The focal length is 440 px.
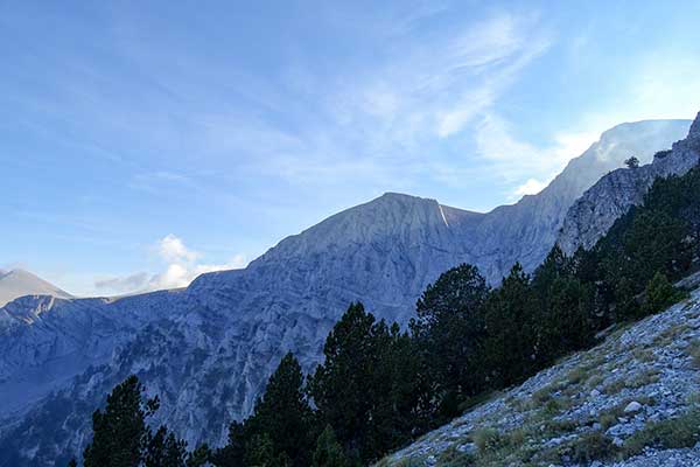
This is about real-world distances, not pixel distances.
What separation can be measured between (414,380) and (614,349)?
18.7m

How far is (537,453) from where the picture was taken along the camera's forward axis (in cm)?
1212

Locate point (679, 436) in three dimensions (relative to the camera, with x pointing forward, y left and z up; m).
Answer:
(9.98, -7.45, -4.57)

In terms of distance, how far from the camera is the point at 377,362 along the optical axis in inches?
1623

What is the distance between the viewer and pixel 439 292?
192ft

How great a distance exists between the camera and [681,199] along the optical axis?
57812mm

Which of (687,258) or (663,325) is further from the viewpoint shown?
(687,258)

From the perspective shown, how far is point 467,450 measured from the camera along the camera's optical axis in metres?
16.3

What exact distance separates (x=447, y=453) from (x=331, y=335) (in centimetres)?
2689

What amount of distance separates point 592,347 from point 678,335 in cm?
1582

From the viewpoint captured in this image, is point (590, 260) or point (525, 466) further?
point (590, 260)

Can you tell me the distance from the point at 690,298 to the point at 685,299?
1549mm

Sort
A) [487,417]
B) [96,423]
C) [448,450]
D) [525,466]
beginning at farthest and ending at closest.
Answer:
[96,423] → [487,417] → [448,450] → [525,466]

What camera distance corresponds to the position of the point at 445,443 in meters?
20.3

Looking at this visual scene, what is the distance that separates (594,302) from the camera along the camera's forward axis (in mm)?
44281

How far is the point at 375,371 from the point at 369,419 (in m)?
4.05

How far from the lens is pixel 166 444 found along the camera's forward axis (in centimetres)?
4006

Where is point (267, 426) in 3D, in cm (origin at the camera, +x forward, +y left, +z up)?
(3838, 714, -1677)

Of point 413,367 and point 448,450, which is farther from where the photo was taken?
point 413,367

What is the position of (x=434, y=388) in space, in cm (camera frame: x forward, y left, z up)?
(4072, -780, -1425)

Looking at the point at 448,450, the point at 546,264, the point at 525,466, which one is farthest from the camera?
the point at 546,264

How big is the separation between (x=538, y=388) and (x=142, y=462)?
33.5 m

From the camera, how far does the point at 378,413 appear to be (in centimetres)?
3766
